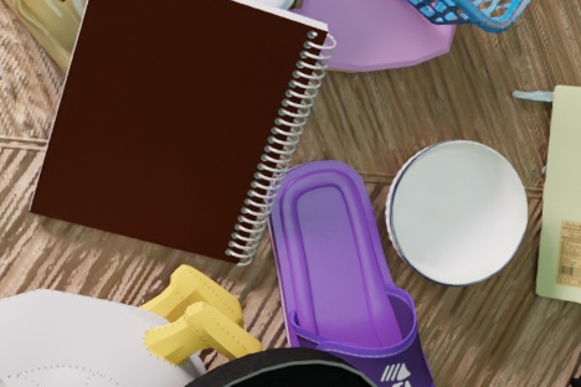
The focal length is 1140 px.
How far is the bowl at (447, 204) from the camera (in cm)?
93.8
